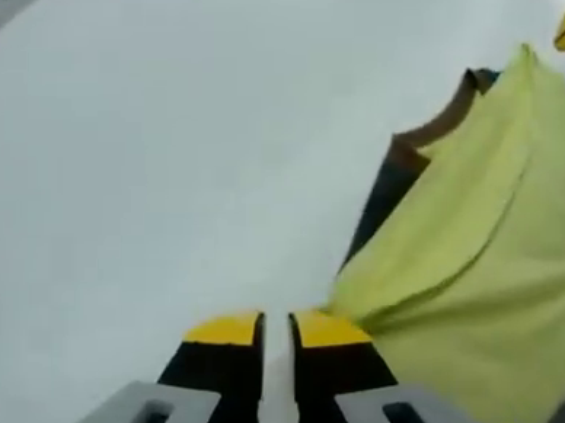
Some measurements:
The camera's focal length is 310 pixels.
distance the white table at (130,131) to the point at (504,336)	33.1 cm.
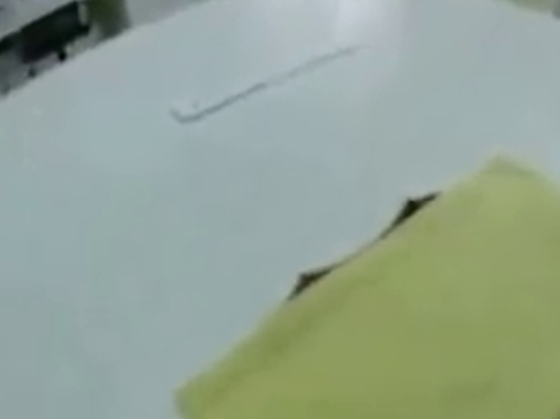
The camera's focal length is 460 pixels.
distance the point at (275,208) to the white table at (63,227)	25.1 cm.
